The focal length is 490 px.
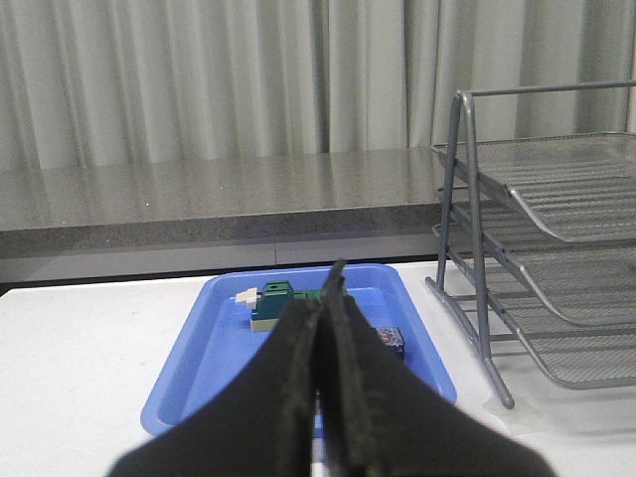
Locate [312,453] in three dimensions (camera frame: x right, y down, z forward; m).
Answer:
(-0.001, 0.042, 0.087)

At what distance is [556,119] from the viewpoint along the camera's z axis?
1301 mm

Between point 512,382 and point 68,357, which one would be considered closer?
point 512,382

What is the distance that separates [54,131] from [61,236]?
649 millimetres

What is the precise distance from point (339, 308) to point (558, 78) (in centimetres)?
137.0

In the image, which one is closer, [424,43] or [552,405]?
[552,405]

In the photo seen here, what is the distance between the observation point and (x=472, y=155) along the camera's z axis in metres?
0.465

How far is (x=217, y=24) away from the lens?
1204mm

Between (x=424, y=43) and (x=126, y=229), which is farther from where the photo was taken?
(x=424, y=43)

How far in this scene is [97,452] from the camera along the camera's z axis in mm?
413

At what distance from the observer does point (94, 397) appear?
487 millimetres

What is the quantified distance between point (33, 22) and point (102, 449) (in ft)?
3.747

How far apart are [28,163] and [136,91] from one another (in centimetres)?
35.2

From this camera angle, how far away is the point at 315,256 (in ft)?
2.542

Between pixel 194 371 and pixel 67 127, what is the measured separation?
1.025 meters

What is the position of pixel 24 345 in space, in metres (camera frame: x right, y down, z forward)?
(-0.355, 0.156, 0.593)

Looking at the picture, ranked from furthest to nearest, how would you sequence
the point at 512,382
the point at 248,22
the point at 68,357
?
the point at 248,22
the point at 68,357
the point at 512,382

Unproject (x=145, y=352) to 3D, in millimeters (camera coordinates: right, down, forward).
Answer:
(-198, 156, 562)

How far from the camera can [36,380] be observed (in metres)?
0.520

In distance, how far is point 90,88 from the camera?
123.3cm

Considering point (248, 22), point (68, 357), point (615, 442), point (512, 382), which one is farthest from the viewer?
point (248, 22)

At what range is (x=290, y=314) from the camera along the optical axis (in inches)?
4.21

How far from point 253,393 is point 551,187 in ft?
1.702
